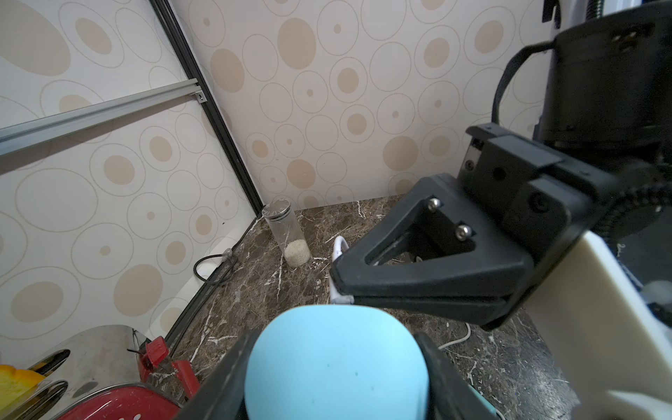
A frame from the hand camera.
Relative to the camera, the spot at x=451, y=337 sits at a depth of 0.37 m.
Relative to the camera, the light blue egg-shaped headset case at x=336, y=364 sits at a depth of 0.07 m.
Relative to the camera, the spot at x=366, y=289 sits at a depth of 0.10 m.
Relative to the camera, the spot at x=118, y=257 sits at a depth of 0.50 m.
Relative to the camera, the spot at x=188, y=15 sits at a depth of 0.63 m.
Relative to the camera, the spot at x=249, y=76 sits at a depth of 0.68 m.
